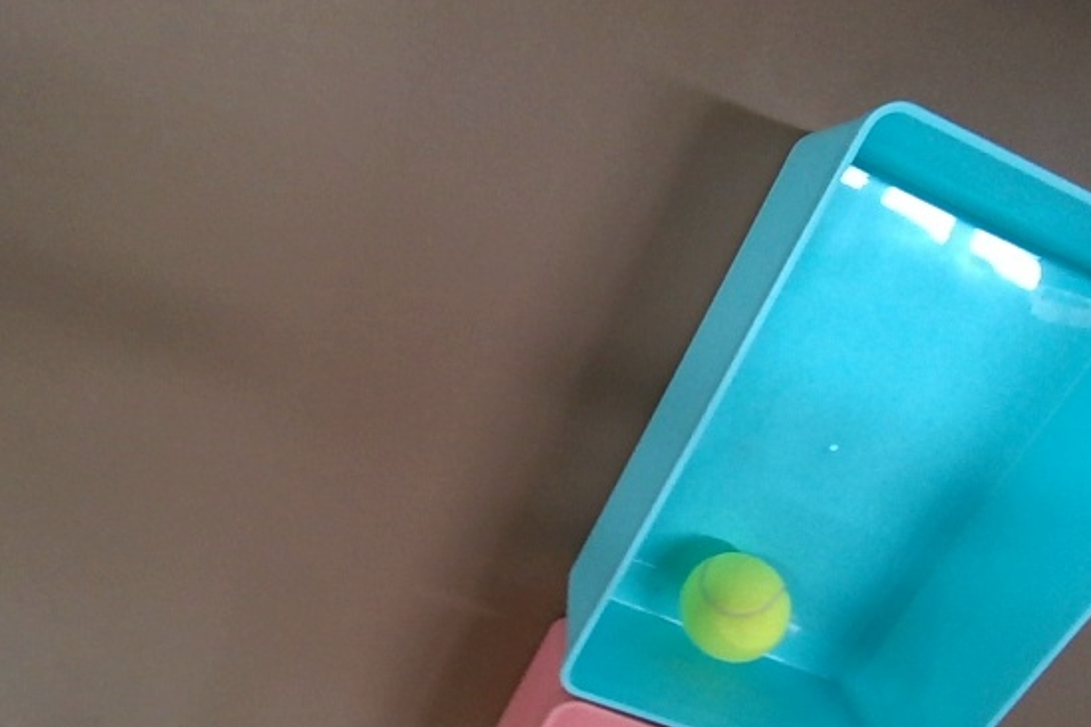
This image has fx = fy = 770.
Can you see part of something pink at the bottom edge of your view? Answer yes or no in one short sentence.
Yes, part of something pink is visible at the bottom edge.
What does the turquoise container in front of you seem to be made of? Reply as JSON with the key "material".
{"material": "plastic"}
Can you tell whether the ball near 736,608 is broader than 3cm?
yes
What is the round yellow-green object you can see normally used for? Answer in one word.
Tennis
